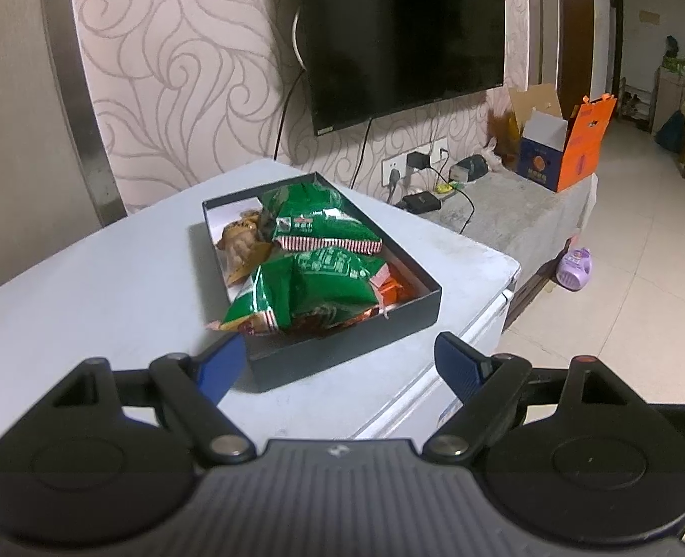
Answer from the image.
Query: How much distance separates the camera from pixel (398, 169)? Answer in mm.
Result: 1147
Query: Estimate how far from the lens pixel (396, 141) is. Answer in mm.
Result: 1090
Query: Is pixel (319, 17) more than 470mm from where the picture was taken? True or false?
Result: True.
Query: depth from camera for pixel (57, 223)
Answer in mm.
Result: 531
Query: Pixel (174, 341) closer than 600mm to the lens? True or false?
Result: True.
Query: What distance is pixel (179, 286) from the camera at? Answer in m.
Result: 0.41
